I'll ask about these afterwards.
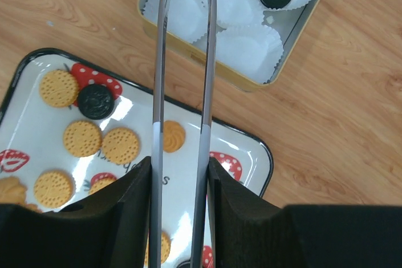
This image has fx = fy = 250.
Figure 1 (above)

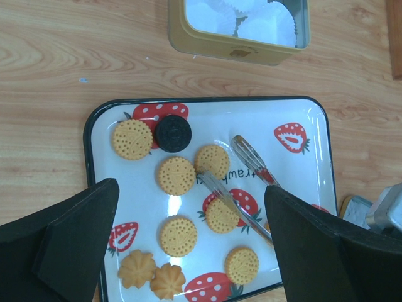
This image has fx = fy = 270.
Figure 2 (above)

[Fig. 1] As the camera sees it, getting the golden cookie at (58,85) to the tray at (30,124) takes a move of 0.04 m to the left, 0.05 m down and 0.01 m forward.
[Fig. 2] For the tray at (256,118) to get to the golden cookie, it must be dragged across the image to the left.
